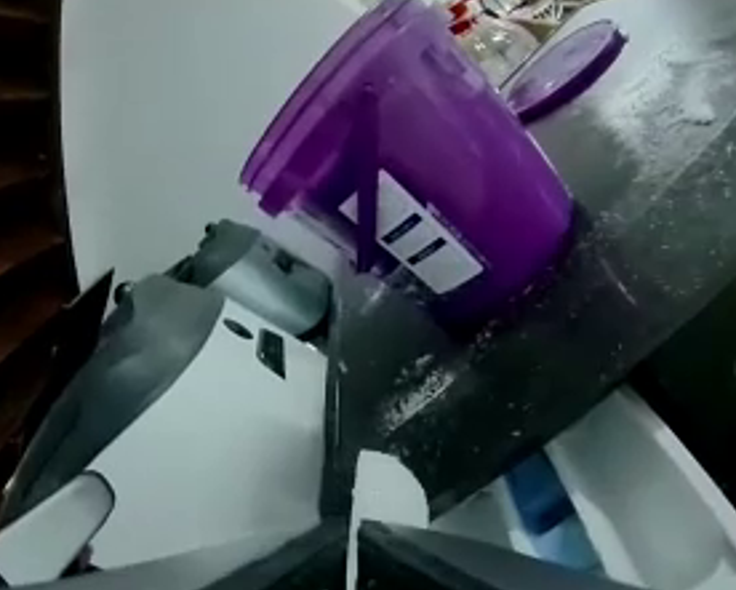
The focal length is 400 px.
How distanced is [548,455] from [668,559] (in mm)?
85

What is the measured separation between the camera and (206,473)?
1.313ft

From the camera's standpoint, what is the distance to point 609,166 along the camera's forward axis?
0.769 feet

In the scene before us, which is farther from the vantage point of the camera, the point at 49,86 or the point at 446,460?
the point at 49,86

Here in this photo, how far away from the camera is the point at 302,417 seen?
0.505 m

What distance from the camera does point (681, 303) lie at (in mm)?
139

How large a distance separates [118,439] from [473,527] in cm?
35.7

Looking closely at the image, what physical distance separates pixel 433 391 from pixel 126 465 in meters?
0.340

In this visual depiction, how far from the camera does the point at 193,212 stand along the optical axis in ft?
4.859

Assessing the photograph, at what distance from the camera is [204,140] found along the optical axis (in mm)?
1388

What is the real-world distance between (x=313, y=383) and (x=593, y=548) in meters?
0.487

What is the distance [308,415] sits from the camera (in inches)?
20.38

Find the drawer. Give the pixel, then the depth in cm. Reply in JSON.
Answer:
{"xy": [665, 505], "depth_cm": 13.5}

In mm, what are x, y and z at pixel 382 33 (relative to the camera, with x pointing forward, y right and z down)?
(168, 7, -119)

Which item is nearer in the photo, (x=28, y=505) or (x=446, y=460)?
(x=446, y=460)

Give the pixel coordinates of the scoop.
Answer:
(372, 511)

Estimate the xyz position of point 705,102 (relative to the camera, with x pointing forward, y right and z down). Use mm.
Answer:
(189, 200, -117)

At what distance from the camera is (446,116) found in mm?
191

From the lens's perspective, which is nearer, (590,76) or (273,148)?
(273,148)
